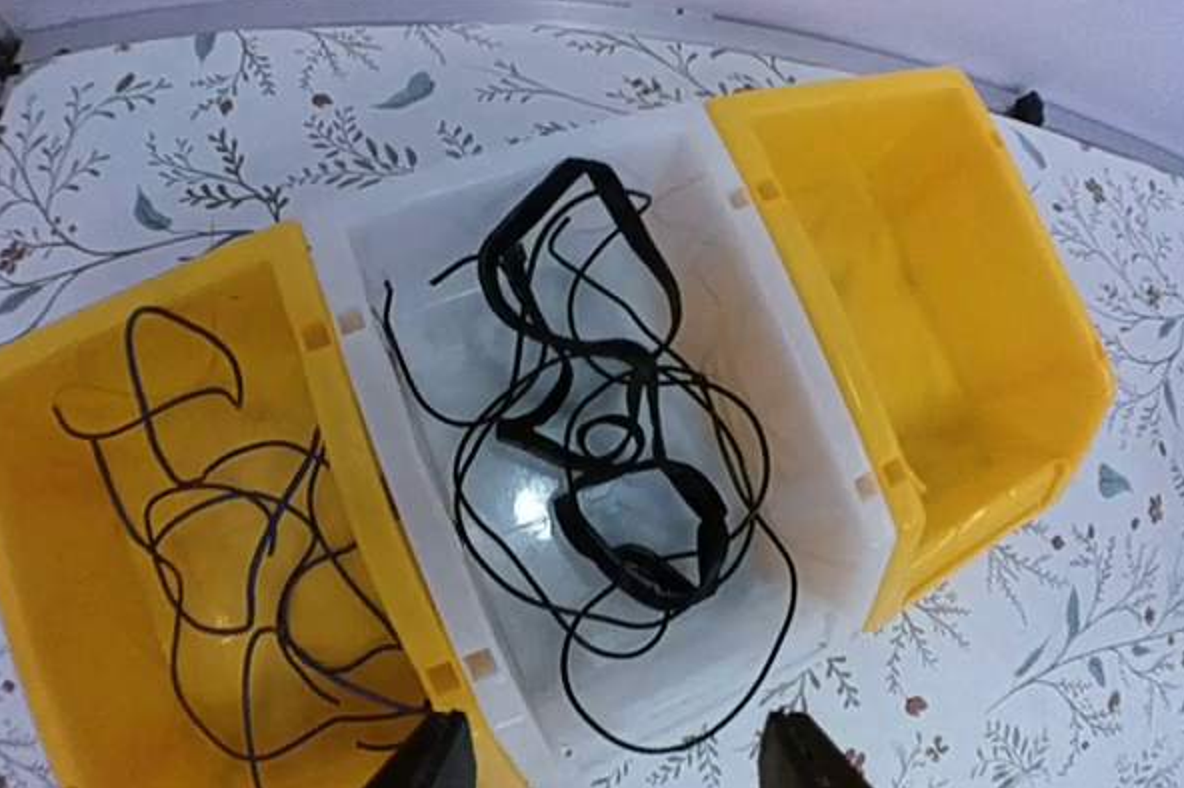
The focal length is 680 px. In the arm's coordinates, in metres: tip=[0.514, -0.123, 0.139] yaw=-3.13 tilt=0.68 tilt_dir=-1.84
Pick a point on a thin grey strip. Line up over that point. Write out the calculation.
Thin grey strip: pixel (379, 7)
Where the gripper would land: (541, 637)
Gap right in the image ≈ -0.084 m
Gap up in the image ≈ 0.275 m
Image right, in the arm's axes = (cos(yaw), sin(yaw)) = (cos(-3.13), sin(-3.13)) = (-1.000, -0.012)
Image up, in the arm's axes = (-sin(yaw), cos(yaw)) = (0.012, -1.000)
Move = gap right × image right + gap up × image up = -0.084 × (-1.000, -0.012) + 0.275 × (0.012, -1.000) = (0.087, -0.274) m
Goal = tip + move = (0.514, -0.123) + (0.087, -0.274) = (0.601, -0.397) m
Distance to move = √(0.087² + (-0.274)²) = 0.287 m
Lined up already (within 0.02 m)? 0.287 ≥ 0.02, so no
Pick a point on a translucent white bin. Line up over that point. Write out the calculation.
Translucent white bin: pixel (403, 229)
Where the gripper would land: (541, 637)
Gap right in the image ≈ -0.044 m
Gap up in the image ≈ 0.113 m
Image right, in the arm's axes = (cos(yaw), sin(yaw)) = (cos(-3.13), sin(-3.13)) = (-1.000, -0.012)
Image up, in the arm's axes = (-sin(yaw), cos(yaw)) = (0.012, -1.000)
Move = gap right × image right + gap up × image up = -0.044 × (-1.000, -0.012) + 0.113 × (0.012, -1.000) = (0.045, -0.112) m
Goal = tip + move = (0.514, -0.123) + (0.045, -0.112) = (0.559, -0.235) m
Distance to move = √(0.045² + (-0.112)²) = 0.121 m
Lined up already (within 0.02 m)? 0.121 ≥ 0.02, so no
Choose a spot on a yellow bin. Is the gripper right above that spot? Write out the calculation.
Yellow bin: pixel (963, 347)
Where the gripper would land: (541, 637)
Gap right in the image ≈ 0.179 m
Gap up in the image ≈ 0.107 m
Image right, in the arm's axes = (cos(yaw), sin(yaw)) = (cos(-3.13), sin(-3.13)) = (-1.000, -0.012)
Image up, in the arm's axes = (-sin(yaw), cos(yaw)) = (0.012, -1.000)
Move = gap right × image right + gap up × image up = 0.179 × (-1.000, -0.012) + 0.107 × (0.012, -1.000) = (-0.178, -0.109) m
Goal = tip + move = (0.514, -0.123) + (-0.178, -0.109) = (0.336, -0.232) m
Distance to move = √((-0.178)² + (-0.109)²) = 0.209 m
Lined up (within 0.02 m)? 0.209 ≥ 0.02, so no
